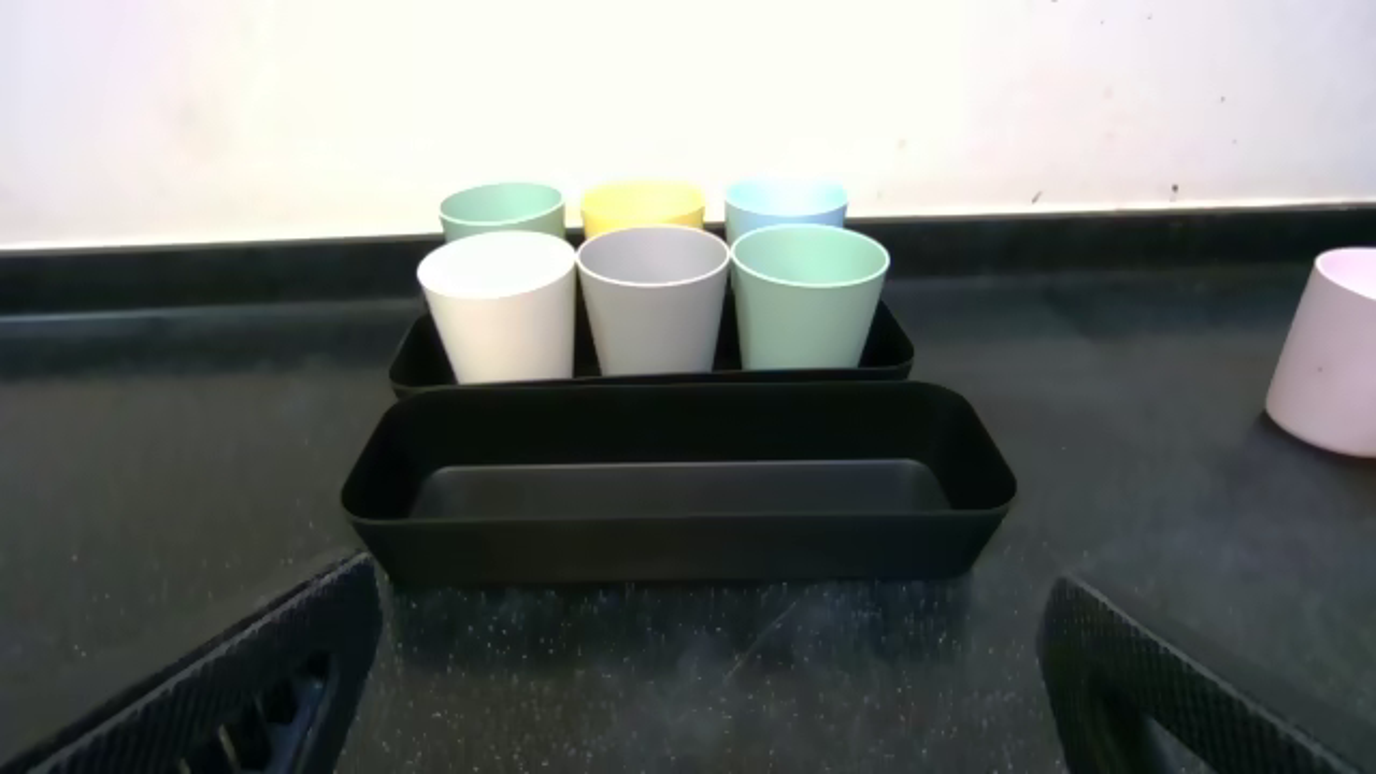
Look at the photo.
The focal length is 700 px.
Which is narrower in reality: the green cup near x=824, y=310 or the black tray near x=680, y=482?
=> the green cup
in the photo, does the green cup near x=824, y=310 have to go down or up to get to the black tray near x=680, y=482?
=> down
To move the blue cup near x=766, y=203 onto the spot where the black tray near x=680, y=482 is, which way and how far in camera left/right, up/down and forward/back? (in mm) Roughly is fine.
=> left by 53 mm, down by 156 mm, back by 96 mm
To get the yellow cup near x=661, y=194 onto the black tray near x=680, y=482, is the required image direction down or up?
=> down
